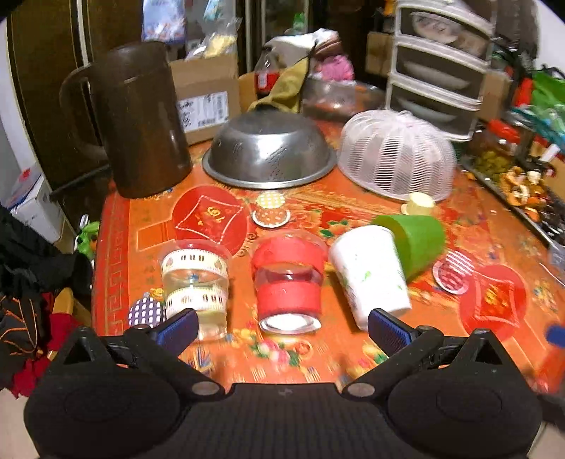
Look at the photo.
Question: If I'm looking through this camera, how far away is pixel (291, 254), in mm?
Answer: Its depth is about 221 mm.

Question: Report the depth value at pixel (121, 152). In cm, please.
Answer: Maybe 34.9 cm.

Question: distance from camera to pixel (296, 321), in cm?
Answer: That's 22.1 cm.

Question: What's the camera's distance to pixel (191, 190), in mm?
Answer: It's 411 mm away.

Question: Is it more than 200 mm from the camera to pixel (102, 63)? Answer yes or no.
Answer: yes

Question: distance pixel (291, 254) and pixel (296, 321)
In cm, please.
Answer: Close to 5.8 cm.

